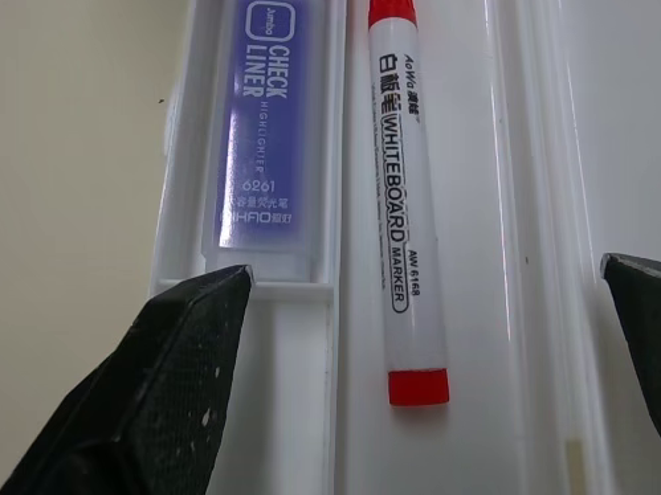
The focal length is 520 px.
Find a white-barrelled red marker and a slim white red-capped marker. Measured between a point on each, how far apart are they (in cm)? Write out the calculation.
White-barrelled red marker: pixel (403, 167), depth ≈ 12.6 cm
Slim white red-capped marker: pixel (403, 220), depth ≈ 12.3 cm
Gap across the image ≈ 1.3 cm
Depth gap = 12.6 - 12.3 = 0.3 cm
Total distance = √(gap across the image² + depth gap²) = √(1.3² + 0.3²) = 1.3 cm
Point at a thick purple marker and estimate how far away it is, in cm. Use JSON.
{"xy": [269, 126], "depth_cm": 12.2}
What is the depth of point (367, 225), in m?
0.130
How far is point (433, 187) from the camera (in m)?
0.136
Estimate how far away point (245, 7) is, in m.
0.130
